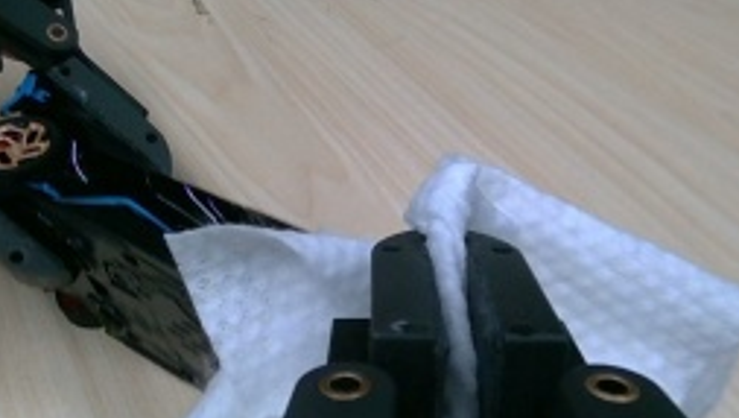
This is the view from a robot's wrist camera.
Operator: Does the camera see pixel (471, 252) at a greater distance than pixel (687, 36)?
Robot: no
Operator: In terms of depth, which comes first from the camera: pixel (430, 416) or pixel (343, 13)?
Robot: That's pixel (430, 416).
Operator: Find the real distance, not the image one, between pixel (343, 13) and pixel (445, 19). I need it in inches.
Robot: roughly 2.0 in
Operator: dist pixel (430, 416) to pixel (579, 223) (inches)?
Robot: My estimate is 1.9 in.
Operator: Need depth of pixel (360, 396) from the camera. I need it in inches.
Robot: It's about 2.6 in away.
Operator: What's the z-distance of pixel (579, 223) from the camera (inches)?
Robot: Maybe 4.2 in.
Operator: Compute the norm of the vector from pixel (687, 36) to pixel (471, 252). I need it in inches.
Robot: roughly 11.0 in
